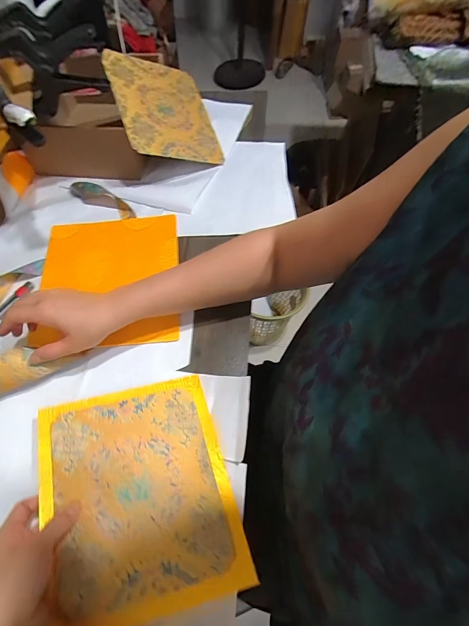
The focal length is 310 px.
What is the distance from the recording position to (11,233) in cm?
51.8

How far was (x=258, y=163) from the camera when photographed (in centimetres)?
65.5

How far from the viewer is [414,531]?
0.559 ft

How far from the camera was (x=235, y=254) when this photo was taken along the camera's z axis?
0.389 m

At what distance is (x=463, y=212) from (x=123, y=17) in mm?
1649

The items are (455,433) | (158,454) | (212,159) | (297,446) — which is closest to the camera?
(455,433)

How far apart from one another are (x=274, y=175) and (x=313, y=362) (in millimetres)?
474

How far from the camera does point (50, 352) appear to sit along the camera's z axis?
356mm

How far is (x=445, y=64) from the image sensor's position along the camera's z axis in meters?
0.863

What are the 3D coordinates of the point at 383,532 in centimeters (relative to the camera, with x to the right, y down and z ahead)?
(8.8, 13.2, 18.2)

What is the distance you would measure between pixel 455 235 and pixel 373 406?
115 millimetres

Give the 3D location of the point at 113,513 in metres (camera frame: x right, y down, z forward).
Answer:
(-0.129, 0.213, 0.291)

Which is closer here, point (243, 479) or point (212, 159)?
point (243, 479)

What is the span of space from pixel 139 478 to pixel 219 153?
23.36 inches

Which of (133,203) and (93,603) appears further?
(133,203)

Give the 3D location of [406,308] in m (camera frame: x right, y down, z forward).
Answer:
(0.107, 0.000, 0.217)

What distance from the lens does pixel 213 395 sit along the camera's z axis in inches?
15.49

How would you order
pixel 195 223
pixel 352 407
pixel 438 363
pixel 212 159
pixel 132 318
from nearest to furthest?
1. pixel 438 363
2. pixel 352 407
3. pixel 132 318
4. pixel 195 223
5. pixel 212 159

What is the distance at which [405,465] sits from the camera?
7.14 inches

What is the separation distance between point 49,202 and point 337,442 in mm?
652

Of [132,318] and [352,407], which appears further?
[132,318]

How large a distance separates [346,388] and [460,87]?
36.87 inches

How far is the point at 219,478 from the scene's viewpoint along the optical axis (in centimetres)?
33.0
